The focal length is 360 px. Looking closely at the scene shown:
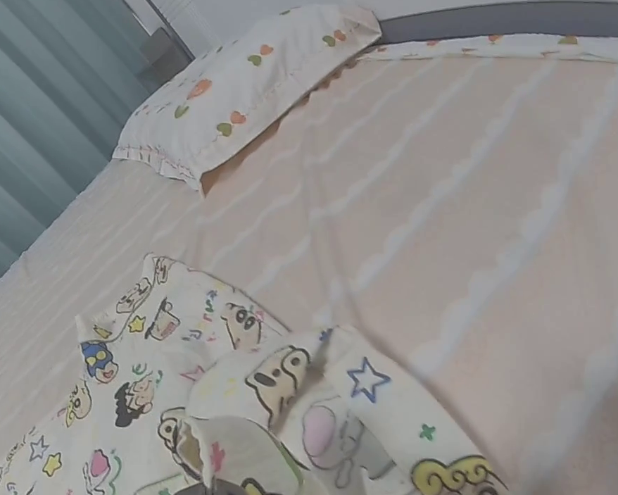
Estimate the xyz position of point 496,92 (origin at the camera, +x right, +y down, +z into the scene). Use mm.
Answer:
(185, -148, 342)

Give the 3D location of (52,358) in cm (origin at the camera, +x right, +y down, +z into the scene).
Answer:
(-32.7, 13.9, 37.6)

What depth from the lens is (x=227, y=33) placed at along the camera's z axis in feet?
2.97

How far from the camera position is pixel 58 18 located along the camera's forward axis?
112.4 cm

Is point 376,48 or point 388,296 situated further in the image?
point 376,48

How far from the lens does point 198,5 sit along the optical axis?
0.88 m

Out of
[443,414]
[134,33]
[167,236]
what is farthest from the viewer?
[134,33]

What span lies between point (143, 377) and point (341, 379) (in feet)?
0.57

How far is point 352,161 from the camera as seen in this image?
1.215 feet

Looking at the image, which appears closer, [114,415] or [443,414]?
[443,414]

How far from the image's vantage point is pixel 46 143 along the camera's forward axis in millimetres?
1223

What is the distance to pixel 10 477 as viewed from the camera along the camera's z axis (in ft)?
0.76

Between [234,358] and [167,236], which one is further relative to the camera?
[167,236]

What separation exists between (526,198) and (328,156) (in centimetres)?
20.8

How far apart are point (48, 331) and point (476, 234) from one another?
55.1cm

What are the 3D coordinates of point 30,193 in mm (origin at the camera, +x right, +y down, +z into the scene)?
(-1128, -267, 1223)

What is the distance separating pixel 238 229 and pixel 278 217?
48 millimetres

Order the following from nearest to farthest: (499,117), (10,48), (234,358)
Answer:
(234,358), (499,117), (10,48)

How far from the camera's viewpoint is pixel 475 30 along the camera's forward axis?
1.525 feet

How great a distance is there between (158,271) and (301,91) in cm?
34.6

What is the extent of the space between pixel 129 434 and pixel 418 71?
504mm

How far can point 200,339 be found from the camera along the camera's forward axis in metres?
0.27

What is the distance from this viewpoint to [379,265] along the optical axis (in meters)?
0.26
